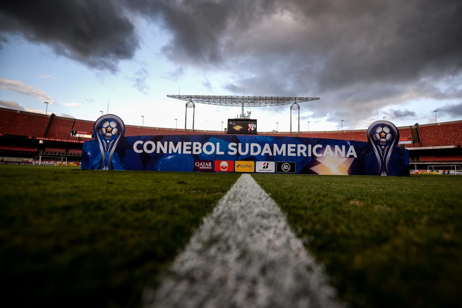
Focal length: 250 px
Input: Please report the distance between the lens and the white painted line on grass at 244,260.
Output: Close to 22.7 centimeters.
